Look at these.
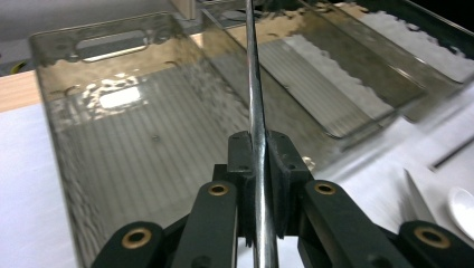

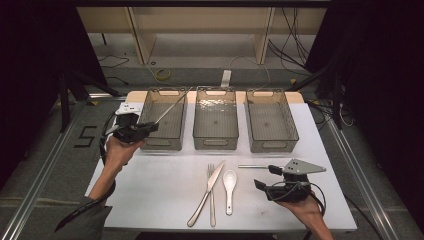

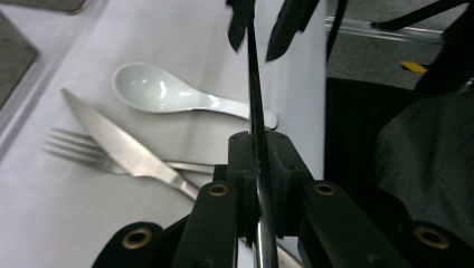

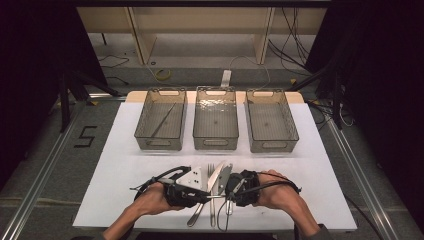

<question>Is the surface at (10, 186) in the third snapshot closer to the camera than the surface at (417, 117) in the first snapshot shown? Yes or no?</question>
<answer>yes</answer>
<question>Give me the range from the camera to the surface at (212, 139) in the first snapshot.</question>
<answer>28.4 centimeters</answer>
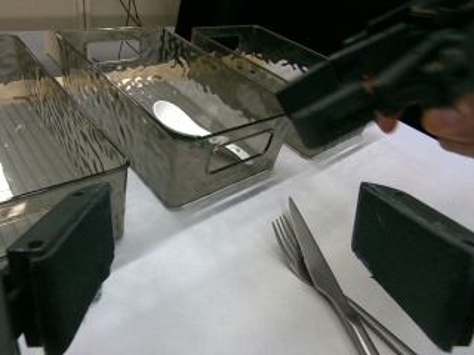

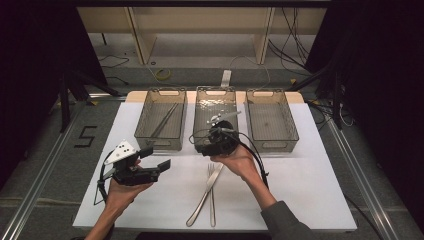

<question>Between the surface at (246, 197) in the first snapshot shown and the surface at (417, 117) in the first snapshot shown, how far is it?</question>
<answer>36.1 centimeters</answer>
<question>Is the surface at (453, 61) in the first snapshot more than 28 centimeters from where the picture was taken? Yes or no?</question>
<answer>yes</answer>
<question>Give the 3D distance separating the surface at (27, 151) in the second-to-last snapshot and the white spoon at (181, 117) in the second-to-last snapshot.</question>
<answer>18.1 centimeters</answer>
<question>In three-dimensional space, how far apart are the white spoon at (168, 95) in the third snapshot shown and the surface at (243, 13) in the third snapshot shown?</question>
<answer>10.2 centimeters</answer>
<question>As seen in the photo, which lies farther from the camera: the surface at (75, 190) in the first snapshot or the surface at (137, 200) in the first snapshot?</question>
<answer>the surface at (137, 200) in the first snapshot</answer>
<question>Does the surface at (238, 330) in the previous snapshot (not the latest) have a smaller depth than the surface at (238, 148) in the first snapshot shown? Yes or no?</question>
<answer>no</answer>
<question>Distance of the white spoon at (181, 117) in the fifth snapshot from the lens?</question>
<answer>40.7 centimeters</answer>
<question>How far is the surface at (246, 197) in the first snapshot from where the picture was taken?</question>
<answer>7.9 centimeters</answer>
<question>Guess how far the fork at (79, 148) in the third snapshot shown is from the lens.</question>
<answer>18.8 centimeters</answer>
